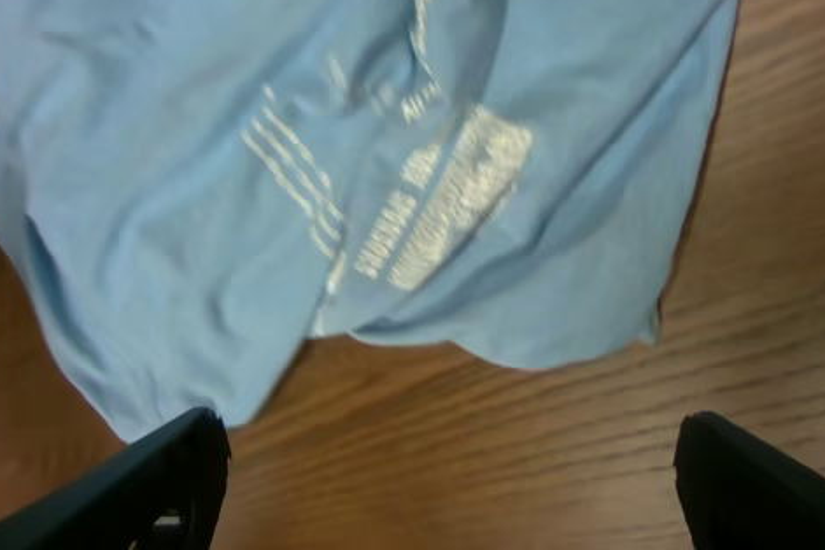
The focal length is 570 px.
How far is the fingertip position from the blue cloth seen at 337,126 in cm? Return JSON.

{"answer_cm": 20.8}

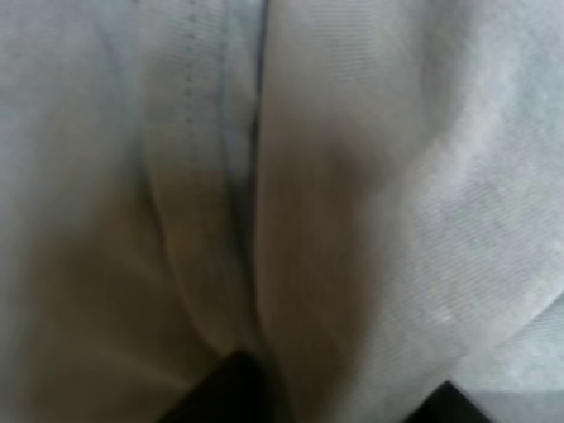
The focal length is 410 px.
How far is the fingertip position from the cloth seen at 395,194 in cm? Return JSON.

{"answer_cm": 4.5}

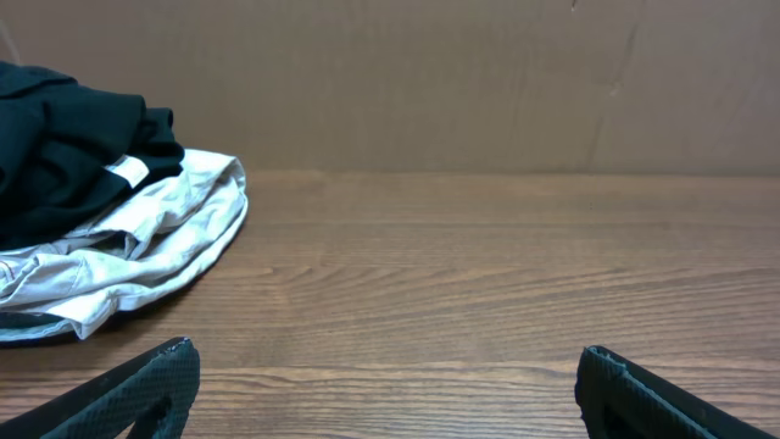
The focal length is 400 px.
How far is the fingertip position from the cloth seen at 134,254 in cm? Return JSON.

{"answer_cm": 29.5}

